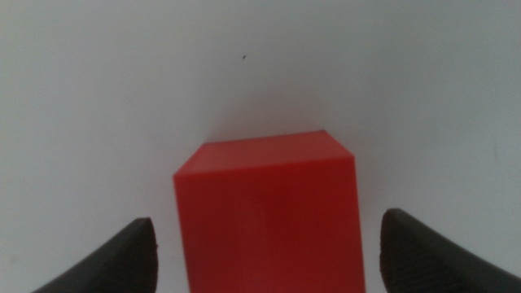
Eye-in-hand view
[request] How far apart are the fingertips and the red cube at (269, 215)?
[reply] 15 millimetres
